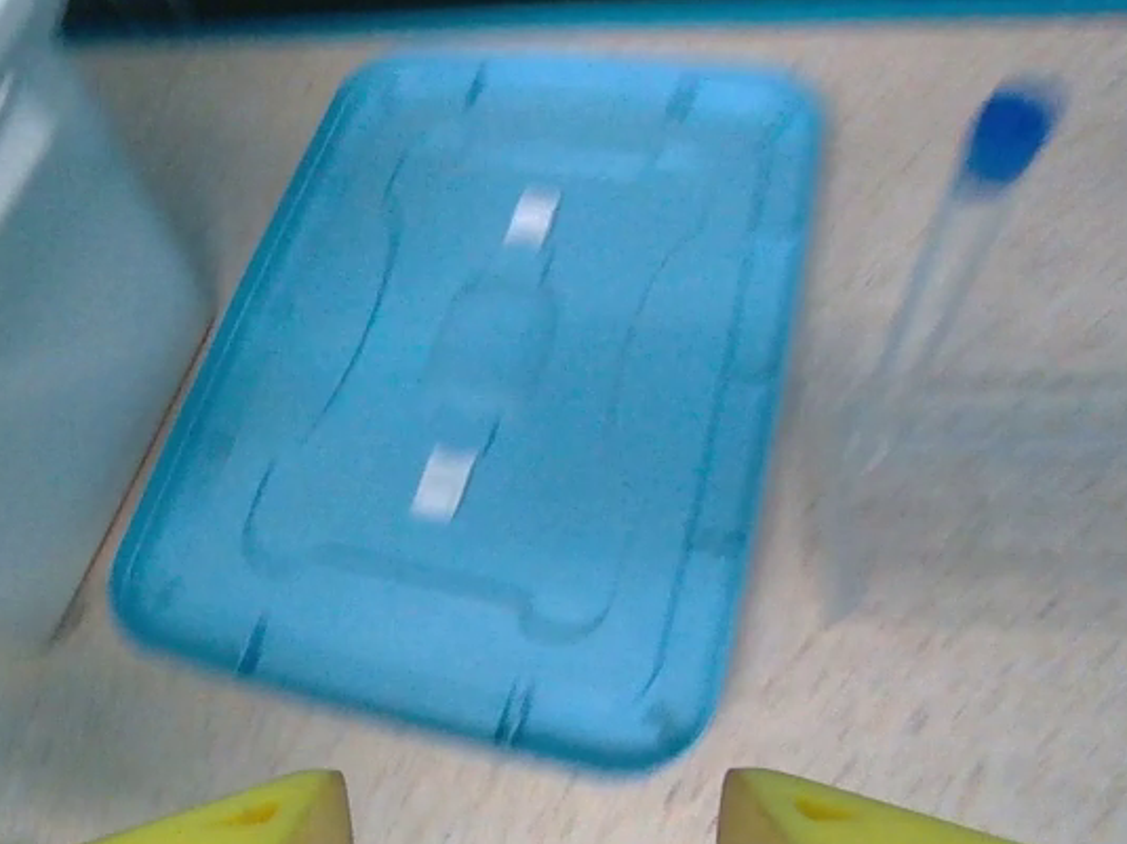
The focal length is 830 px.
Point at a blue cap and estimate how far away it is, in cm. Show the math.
Location: (1016, 118)
Endpoints: (976, 116), (1042, 149)
Span in pixels = sqrt((1042 - 976)**2 + (149 - 116)**2) = 74 px
True span ~ 1.5 cm
Depth = focal length * true span / span in pixels = 830 * 1.5 / 74 = 16.8 cm
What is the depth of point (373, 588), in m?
0.33
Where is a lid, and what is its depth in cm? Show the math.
Location: (456, 487)
Endpoints: (222, 327), (769, 437)
Span in pixels = sqrt((769 - 222)**2 + (437 - 327)**2) = 558 px
True span ~ 24.8 cm
Depth = focal length * true span / span in pixels = 830 * 24.8 / 558 = 36.9 cm
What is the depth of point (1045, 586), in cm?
29.1
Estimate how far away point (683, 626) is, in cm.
30.1
